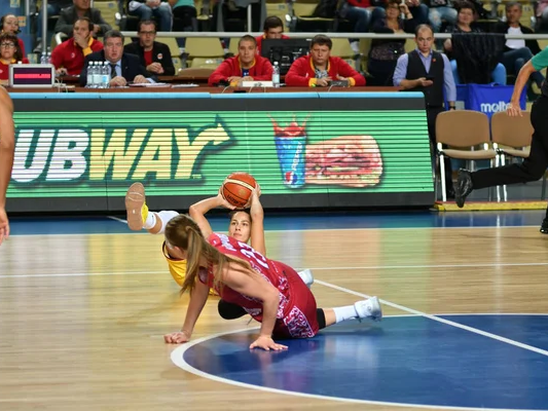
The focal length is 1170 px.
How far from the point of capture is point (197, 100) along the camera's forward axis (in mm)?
14434

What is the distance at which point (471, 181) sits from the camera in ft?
41.0

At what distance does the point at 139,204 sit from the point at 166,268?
68.9 inches

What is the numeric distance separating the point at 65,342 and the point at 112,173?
24.9 ft

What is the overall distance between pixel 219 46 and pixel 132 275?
1009cm

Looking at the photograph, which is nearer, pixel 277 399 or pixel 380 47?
pixel 277 399

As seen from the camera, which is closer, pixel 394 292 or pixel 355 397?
pixel 355 397

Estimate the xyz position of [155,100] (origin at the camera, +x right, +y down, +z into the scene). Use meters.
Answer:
(-1.46, -1.30, 14.39)

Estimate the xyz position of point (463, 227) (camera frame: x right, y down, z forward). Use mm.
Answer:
(2122, 248, 13134)

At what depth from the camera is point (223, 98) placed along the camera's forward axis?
47.6 ft

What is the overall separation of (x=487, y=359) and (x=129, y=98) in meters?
8.97

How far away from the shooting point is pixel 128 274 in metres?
9.55

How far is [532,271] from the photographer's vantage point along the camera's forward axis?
9.60m

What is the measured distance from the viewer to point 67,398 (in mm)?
5254

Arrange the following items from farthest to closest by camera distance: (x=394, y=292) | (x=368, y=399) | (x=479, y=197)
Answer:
(x=479, y=197), (x=394, y=292), (x=368, y=399)

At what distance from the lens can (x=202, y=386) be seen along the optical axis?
545 cm

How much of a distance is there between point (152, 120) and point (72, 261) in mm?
4296

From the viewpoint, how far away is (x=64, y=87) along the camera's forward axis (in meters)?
14.4

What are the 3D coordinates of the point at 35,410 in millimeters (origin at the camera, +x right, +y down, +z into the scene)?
(-1023, 880, 5016)

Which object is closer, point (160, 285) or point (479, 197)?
point (160, 285)

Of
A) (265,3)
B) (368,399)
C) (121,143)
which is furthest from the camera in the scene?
(265,3)

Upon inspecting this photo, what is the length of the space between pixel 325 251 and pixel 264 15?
9.59 meters

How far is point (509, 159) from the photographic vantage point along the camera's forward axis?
697 inches
